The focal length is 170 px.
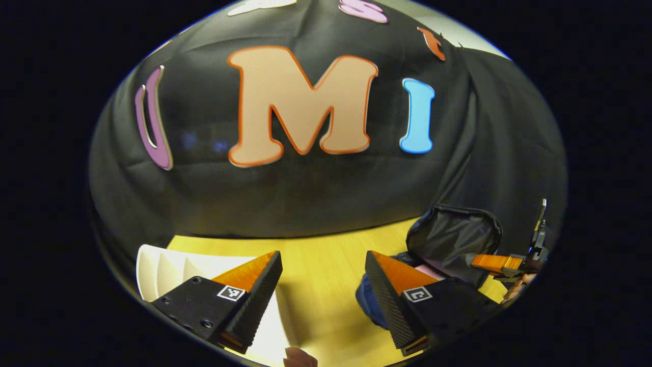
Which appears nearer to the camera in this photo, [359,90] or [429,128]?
[359,90]

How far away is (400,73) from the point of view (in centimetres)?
33.3

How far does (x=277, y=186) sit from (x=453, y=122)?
721mm

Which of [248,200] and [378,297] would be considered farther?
[248,200]

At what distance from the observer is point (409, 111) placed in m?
0.405

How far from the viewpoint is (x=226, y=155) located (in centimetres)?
32.7

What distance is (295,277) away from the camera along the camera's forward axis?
1.258ft

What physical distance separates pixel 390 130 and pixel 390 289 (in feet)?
1.474

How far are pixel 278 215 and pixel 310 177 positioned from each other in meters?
0.168

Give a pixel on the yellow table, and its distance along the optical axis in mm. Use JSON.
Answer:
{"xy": [316, 255], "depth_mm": 474}

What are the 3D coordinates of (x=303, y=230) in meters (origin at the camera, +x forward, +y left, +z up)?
(0.512, 0.072, -0.166)

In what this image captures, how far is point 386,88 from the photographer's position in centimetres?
35.0

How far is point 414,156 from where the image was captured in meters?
0.490

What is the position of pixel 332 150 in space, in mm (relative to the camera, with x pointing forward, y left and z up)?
(394, -18, 98)

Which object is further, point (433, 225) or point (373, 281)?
point (433, 225)

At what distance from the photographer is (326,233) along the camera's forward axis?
546 mm

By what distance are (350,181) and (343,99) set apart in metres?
0.252

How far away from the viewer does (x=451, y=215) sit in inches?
9.99
